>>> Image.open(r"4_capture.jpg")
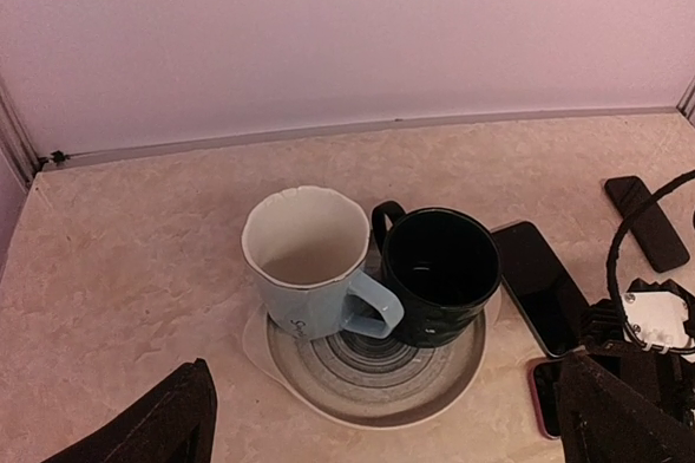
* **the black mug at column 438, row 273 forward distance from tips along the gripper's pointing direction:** 21.9 cm.
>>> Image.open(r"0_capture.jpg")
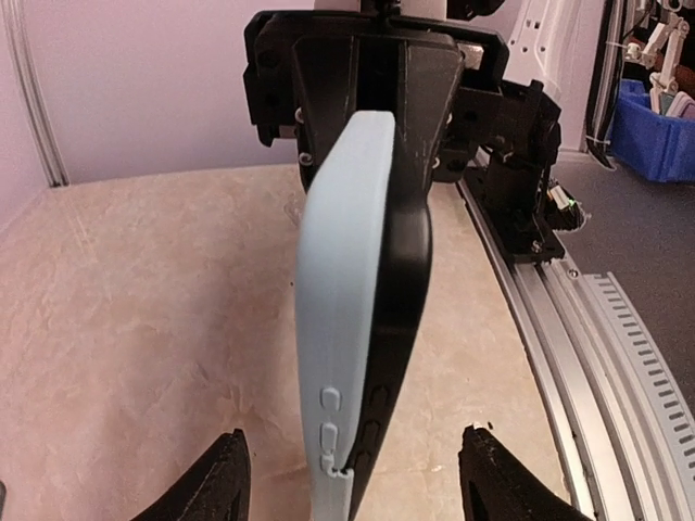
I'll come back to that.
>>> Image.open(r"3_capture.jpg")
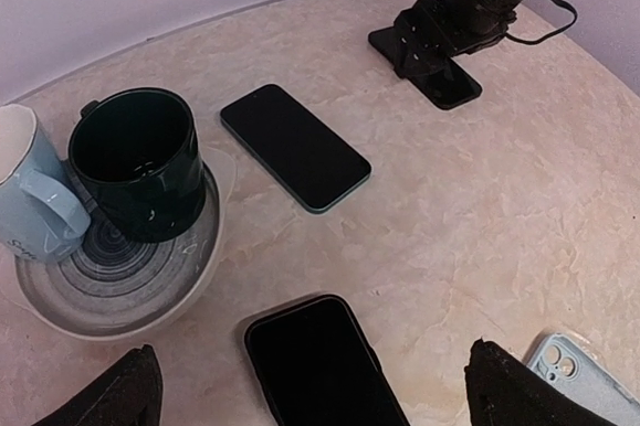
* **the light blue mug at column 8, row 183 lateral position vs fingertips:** 17.6 cm left.
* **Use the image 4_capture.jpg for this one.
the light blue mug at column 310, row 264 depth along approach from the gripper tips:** 19.6 cm.
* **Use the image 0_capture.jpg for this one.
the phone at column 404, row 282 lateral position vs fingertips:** 0.6 cm right.
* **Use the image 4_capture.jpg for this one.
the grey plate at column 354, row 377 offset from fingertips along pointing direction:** 14.4 cm.
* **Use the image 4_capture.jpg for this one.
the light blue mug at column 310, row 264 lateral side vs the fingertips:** Left.
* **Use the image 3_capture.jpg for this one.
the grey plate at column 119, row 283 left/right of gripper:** Left.
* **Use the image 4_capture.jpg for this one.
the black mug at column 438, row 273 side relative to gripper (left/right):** Right.
